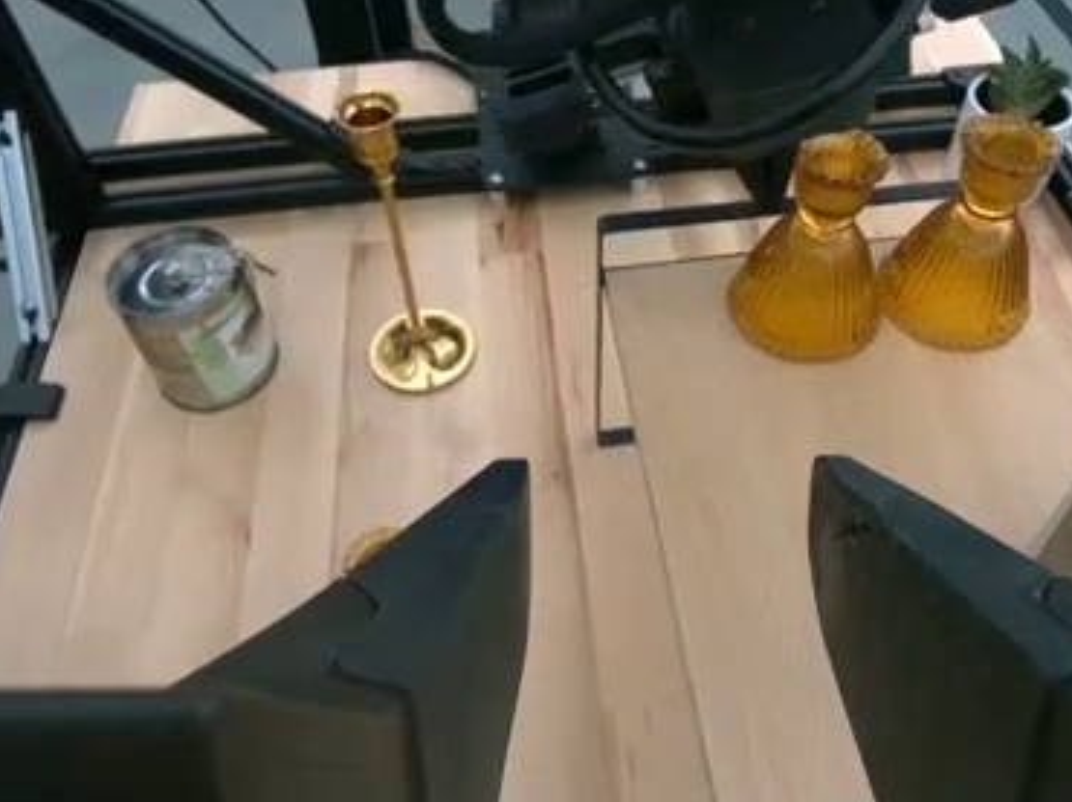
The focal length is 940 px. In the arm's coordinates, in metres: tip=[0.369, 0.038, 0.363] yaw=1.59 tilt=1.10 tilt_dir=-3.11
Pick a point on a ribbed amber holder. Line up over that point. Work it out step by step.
Ribbed amber holder: pixel (954, 270)
Where the gripper would land: below the picture
Offset right in the picture ≈ 0.145 m
Offset up in the picture ≈ 0.241 m
Picture right, in the arm's axes = (cos(yaw), sin(yaw)) = (cos(1.59), sin(1.59)) = (-0.019, 1.000)
Picture up, in the arm's axes = (-sin(yaw), cos(yaw)) = (-1.000, -0.019)
Move = offset right × picture right + offset up × picture up = 0.145 × (-0.019, 1.000) + 0.241 × (-1.000, -0.019) = (-0.244, 0.140) m
Goal = tip + move = (0.369, 0.038) + (-0.244, 0.140) = (0.125, 0.178) m
Length of the move = √((-0.244)² + 0.140²) = 0.281 m
Lined up before the move (within 0.02 m)? 0.281 ≥ 0.02, so no
